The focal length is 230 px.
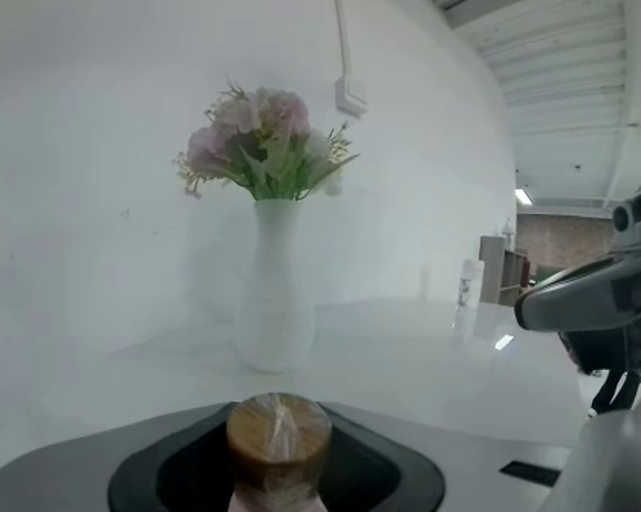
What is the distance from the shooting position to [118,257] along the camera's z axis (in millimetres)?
325

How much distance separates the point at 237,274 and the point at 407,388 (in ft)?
1.23

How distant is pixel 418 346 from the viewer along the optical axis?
0.37 m

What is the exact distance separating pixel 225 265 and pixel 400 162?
64.6cm

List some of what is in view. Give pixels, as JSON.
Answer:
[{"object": "small pink cork-capped bottle", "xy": [280, 485]}]

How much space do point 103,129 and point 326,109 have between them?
524 millimetres

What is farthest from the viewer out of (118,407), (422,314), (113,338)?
(422,314)

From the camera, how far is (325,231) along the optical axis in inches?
23.34

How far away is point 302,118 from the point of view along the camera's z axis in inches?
8.03

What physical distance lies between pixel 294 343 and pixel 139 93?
0.54 meters

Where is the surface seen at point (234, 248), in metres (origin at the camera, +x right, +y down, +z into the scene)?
(-0.177, -0.019, 0.459)

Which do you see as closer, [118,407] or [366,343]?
[118,407]

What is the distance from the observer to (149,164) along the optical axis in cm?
35.4

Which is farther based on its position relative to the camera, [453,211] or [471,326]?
[453,211]

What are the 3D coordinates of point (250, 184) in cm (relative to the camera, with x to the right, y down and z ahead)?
(-7.5, -8.1, 24.4)

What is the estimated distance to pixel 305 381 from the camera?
0.787 feet

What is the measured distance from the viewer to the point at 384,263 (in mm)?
734

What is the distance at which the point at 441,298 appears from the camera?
982 mm
